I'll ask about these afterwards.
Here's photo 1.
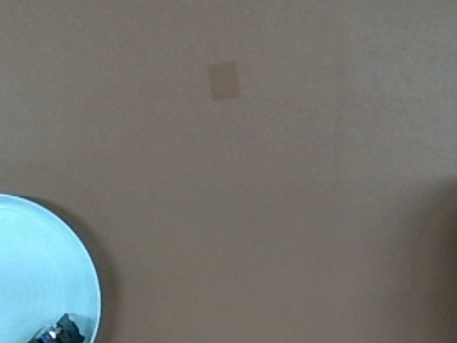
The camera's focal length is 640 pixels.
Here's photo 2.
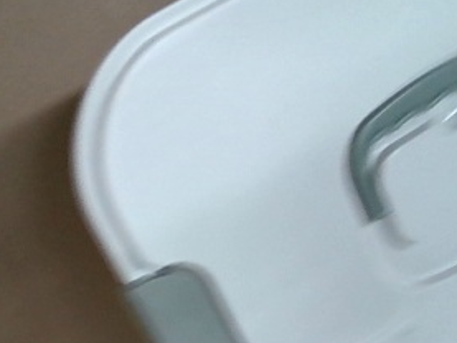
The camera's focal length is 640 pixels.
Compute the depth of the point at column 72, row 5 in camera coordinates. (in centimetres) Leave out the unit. 38.8
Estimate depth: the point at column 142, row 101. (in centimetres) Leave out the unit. 25.1
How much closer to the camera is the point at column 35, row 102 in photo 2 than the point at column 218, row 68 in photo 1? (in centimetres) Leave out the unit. 16.6
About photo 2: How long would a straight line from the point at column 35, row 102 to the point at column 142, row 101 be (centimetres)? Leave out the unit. 15.6
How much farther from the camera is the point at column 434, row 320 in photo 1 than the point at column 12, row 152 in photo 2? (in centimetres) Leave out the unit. 16.5
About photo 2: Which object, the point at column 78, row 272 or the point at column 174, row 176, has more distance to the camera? point at column 78, row 272
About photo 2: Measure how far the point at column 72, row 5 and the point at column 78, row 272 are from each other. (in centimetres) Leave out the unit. 16.1
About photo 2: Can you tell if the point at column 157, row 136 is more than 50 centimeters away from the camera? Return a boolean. False
